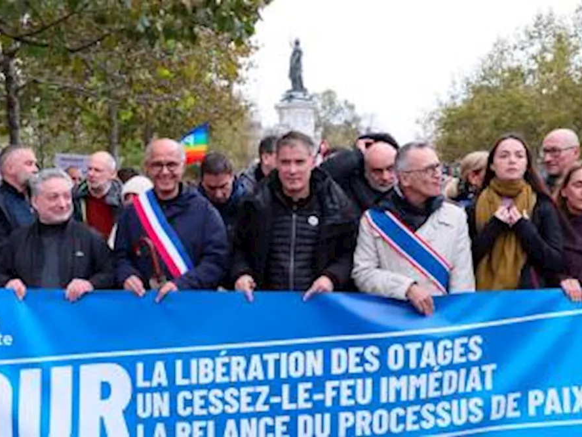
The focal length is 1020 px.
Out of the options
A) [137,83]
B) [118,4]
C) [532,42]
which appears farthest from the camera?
[532,42]

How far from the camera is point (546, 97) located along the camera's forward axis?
142 ft

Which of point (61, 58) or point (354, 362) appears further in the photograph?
point (61, 58)

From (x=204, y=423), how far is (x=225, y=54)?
1924cm

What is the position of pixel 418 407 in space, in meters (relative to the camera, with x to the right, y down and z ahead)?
(0.62, 0.91, 4.97)

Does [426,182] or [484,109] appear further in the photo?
[484,109]

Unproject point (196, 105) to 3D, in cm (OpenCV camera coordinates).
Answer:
(-267, -319, 2885)

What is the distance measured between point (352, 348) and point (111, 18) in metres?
6.17

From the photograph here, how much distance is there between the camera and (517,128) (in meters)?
47.3

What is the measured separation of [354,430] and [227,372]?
674mm

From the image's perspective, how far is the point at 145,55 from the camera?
15.9m

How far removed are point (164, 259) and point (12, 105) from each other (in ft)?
45.4

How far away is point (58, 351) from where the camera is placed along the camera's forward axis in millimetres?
4883

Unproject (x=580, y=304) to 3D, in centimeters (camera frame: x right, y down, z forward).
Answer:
(143, 42, 510)

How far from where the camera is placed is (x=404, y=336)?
196 inches

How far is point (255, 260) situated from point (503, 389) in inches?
53.9

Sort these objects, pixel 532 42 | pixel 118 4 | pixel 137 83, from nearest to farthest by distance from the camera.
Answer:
pixel 118 4
pixel 137 83
pixel 532 42

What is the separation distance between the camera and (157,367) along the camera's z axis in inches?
193

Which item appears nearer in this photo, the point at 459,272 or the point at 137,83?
the point at 459,272

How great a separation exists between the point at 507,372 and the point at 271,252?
1.30 metres

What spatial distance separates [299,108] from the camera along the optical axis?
103 feet

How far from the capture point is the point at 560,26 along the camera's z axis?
45067 millimetres

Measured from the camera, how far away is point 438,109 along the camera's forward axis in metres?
66.0
